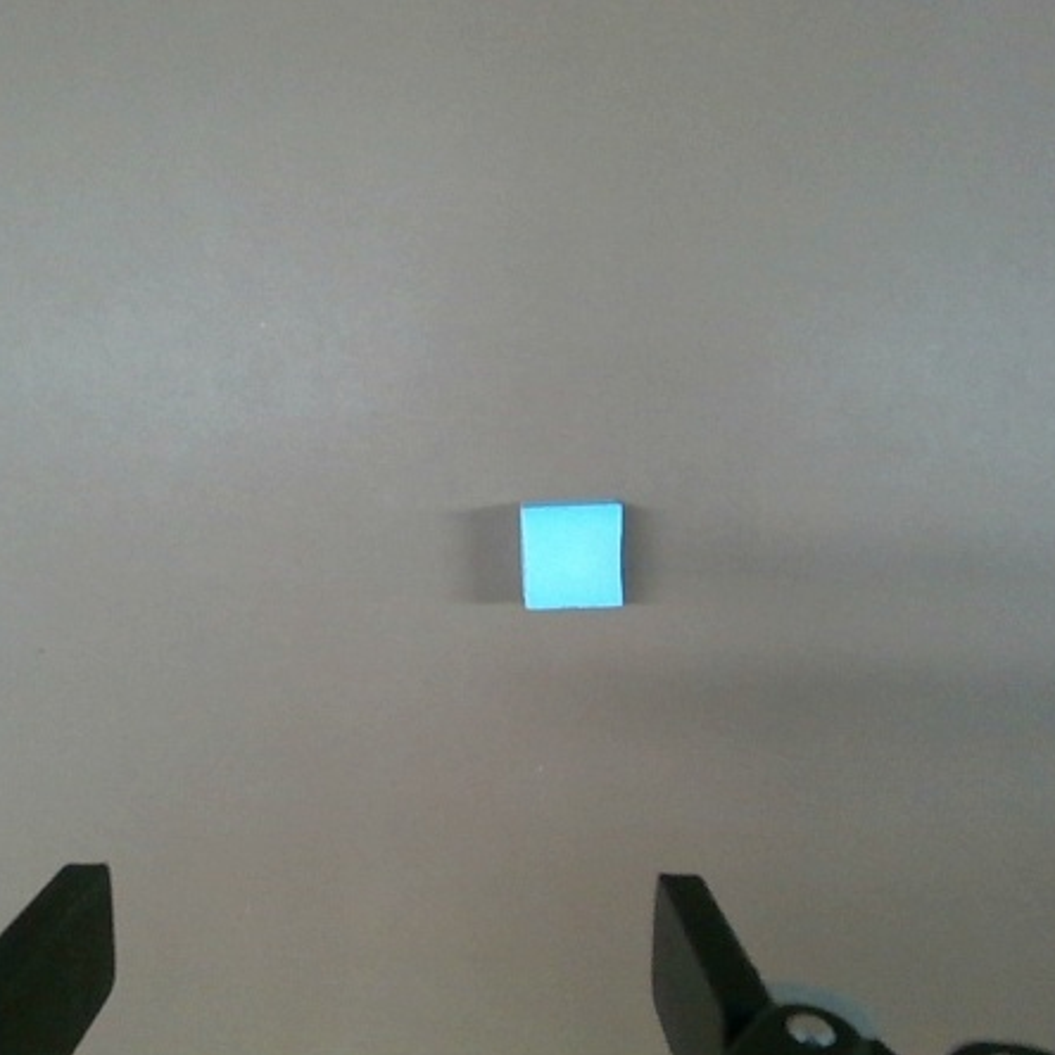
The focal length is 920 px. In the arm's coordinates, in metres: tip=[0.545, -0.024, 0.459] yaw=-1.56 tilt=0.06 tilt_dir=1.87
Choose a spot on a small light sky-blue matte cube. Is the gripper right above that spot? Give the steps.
Small light sky-blue matte cube: at (569, 542)
Going straight down, the gripper lands at: (465, 599)
Error right in the picture ≈ 0.064 m
Error up in the picture ≈ 0.041 m
Picture right, in the arm's axes = (cos(yaw), sin(yaw)) = (cos(-1.56), sin(-1.56)) = (0.011, -1.000)
Picture up, in the arm's axes = (-sin(yaw), cos(yaw)) = (1.000, 0.011)
Move = error right × picture right + error up × picture up = 0.064 × (0.011, -1.000) + 0.041 × (1.000, 0.011) = (0.042, -0.064) m
New position = tip + move = (0.545, -0.024) + (0.042, -0.064) = (0.587, -0.088) m
Length of the move = √(0.042² + (-0.064)²) = 0.077 m
Lined up (within 0.02 m)? 0.077 ≥ 0.02, so no
